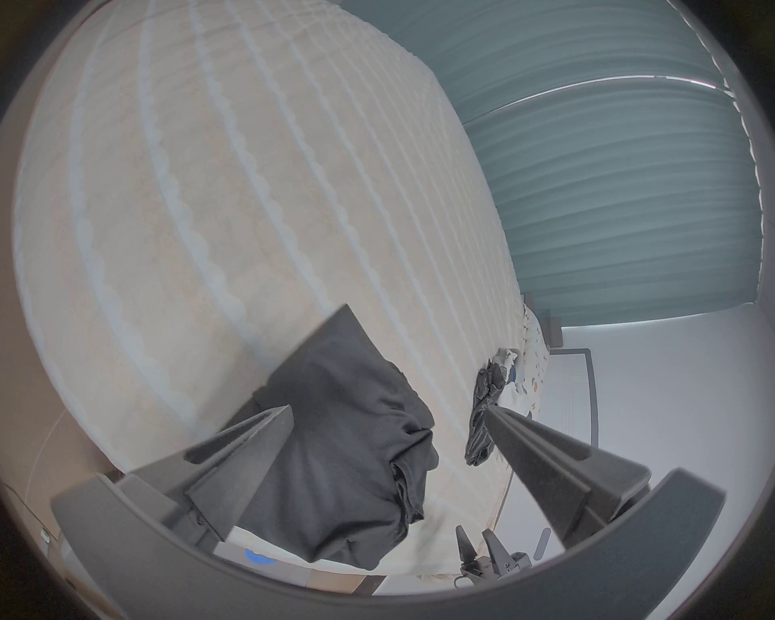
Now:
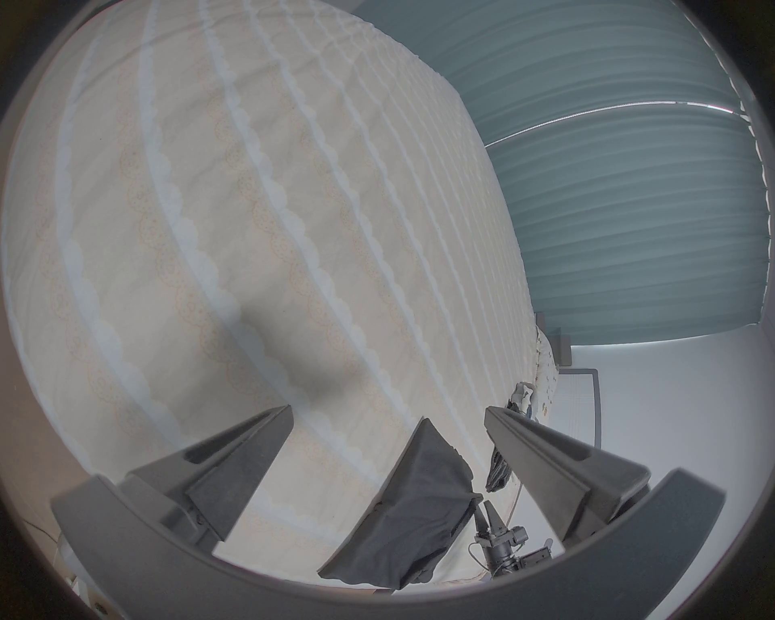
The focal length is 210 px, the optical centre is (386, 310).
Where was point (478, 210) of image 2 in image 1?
[444, 153]
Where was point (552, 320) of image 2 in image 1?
[541, 301]
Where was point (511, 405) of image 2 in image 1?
[493, 367]
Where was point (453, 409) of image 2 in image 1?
[401, 322]
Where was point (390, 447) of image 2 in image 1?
[291, 319]
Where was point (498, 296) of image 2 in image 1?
[469, 239]
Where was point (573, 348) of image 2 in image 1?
[564, 329]
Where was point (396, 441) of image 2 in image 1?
[301, 314]
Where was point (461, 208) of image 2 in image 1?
[420, 140]
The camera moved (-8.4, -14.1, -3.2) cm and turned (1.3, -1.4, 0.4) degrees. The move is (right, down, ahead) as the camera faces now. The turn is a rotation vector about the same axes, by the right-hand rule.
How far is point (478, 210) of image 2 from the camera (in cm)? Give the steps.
Same point in image 1: (444, 153)
Lens distortion: too large to triangulate
Depth ~ 51.1 cm
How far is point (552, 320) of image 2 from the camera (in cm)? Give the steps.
Same point in image 1: (541, 301)
Lens distortion: too large to triangulate
Depth ~ 148.2 cm
